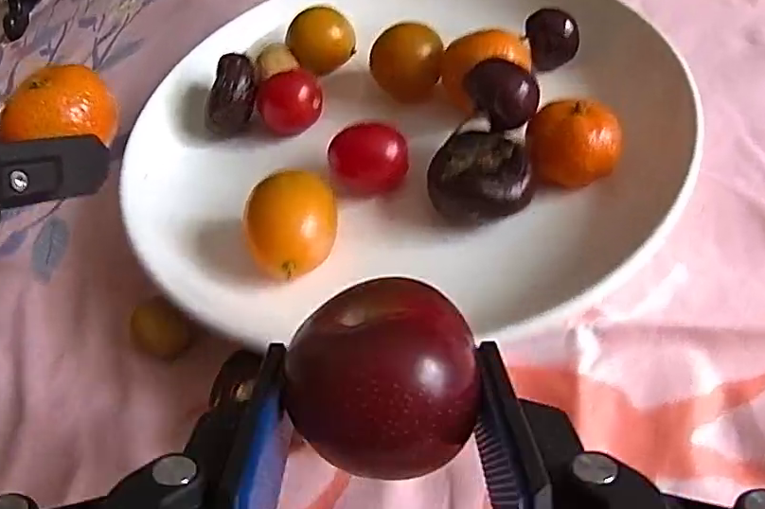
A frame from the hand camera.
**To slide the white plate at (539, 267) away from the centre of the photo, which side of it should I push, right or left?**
left

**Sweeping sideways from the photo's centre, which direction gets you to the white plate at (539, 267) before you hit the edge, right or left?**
right

